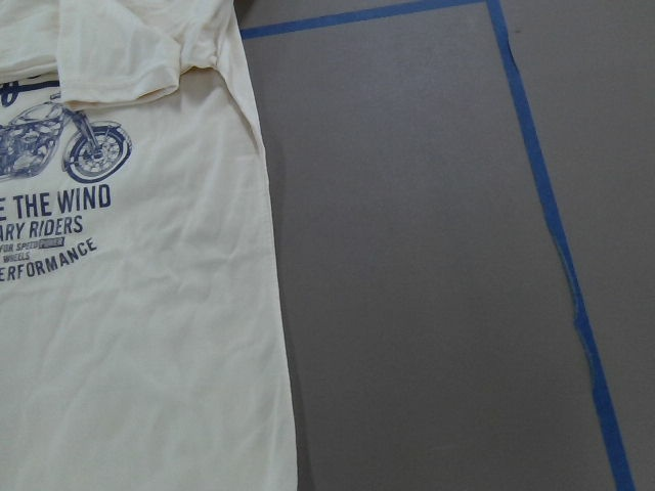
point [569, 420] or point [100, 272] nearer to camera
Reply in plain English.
Point [569, 420] is the nearer one.
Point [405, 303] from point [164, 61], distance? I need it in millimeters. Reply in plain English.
Roughly 261 mm in a straight line.
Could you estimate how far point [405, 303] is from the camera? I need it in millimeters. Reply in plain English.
Depth: 301 mm.
